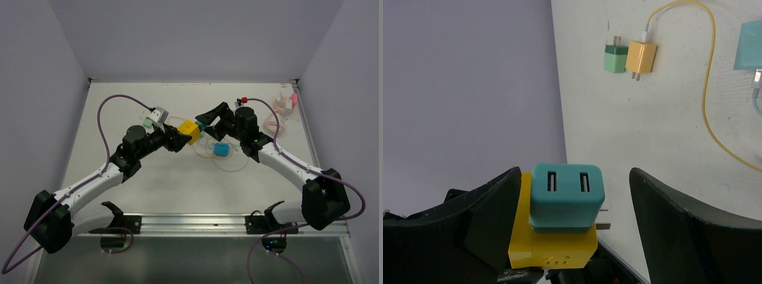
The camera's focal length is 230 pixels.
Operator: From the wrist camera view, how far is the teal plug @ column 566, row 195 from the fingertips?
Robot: about 1.2 inches
